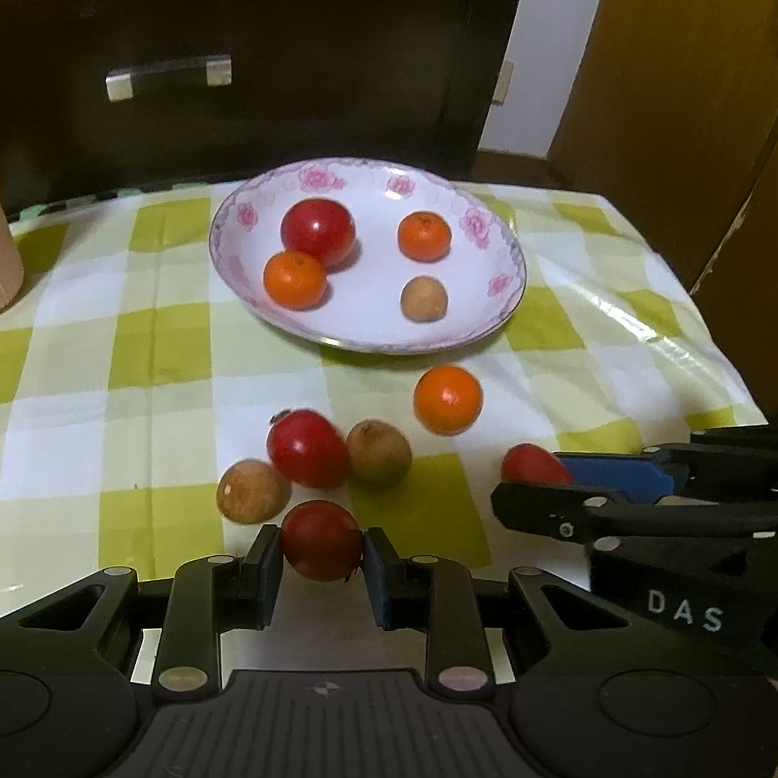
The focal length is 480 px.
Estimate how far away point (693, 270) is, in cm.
55.4
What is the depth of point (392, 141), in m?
0.363
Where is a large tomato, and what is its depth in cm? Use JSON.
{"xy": [318, 227], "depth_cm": 24.6}
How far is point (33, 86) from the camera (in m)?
0.232
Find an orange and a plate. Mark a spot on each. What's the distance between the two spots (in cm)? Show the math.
Orange: at (448, 394), depth: about 20.8 cm
Plate: at (480, 274), depth: about 27.2 cm
Difference across the image: about 9.0 cm
Depth difference = 27.2 - 20.8 = 6.4 cm
Total distance = sqrt(difference across the image^2 + depth difference^2) = sqrt(9.0^2 + 6.4^2) = 11.0 cm
